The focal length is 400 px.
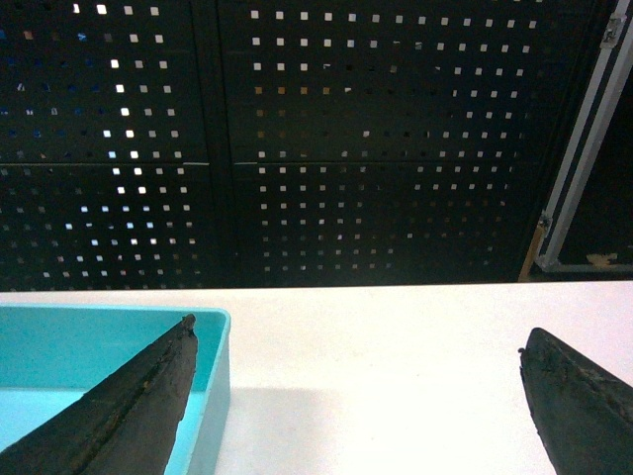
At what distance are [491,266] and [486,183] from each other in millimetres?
211

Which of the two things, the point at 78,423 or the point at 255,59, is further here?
the point at 255,59

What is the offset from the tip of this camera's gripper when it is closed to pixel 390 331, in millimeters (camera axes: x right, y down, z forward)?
(70, 79, 368)

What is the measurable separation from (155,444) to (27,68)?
75.1 centimetres

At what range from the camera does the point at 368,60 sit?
2.138ft

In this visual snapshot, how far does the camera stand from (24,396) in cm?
37.9

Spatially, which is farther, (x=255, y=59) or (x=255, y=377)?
(x=255, y=59)

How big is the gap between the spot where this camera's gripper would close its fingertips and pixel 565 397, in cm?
4.7

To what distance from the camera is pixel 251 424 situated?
363 millimetres

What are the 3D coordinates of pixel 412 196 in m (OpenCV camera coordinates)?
(0.180, -0.098, 0.796)

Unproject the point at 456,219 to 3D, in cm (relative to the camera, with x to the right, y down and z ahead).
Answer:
(28.1, -5.5, 83.5)

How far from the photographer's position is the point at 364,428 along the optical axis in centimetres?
36.5

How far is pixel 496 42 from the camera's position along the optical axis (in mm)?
662

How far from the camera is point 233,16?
23.55 inches

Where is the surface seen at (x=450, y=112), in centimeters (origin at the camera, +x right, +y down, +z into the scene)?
(23.1, -24.1, 71.6)

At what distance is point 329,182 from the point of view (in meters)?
0.76

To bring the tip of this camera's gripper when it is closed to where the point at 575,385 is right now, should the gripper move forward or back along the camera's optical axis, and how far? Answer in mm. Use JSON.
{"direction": "back", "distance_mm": 21}

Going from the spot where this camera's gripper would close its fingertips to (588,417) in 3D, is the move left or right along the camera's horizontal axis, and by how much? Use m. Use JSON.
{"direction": "right", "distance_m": 0.043}

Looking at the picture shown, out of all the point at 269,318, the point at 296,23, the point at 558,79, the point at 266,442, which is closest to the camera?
the point at 266,442

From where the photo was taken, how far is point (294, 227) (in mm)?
804

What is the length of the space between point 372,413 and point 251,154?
502 mm

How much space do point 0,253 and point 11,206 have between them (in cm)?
12.0

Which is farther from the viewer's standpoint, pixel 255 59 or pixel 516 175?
pixel 516 175

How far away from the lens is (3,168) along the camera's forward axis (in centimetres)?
69.2

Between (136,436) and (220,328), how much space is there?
280 mm

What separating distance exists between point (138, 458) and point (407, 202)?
30.19 inches

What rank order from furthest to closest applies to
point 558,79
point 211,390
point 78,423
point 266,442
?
point 558,79
point 266,442
point 211,390
point 78,423
